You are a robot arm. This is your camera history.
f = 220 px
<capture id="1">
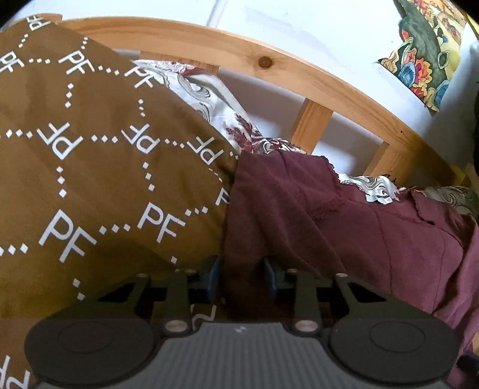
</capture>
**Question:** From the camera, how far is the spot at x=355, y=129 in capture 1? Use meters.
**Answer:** roughly 0.353 m

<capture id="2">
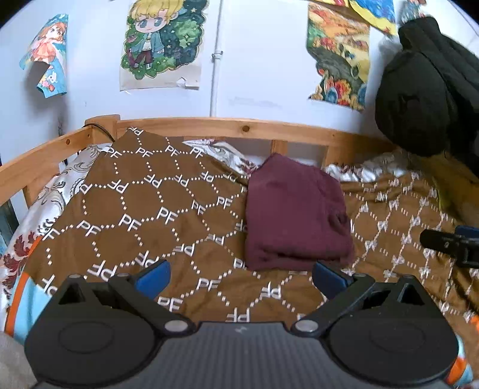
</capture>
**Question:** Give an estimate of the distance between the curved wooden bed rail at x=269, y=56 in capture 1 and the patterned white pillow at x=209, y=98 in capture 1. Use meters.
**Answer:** roughly 0.109 m

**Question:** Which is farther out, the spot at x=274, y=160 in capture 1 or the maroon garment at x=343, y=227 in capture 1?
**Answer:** the spot at x=274, y=160 in capture 1

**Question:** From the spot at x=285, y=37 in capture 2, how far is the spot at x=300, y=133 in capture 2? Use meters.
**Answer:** roughly 0.334 m

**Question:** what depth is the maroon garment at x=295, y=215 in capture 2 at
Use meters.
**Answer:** roughly 0.402 m

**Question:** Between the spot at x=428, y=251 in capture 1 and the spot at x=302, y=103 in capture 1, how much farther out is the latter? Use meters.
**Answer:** roughly 0.101 m

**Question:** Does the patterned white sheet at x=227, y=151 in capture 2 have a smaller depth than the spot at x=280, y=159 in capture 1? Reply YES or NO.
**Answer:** NO

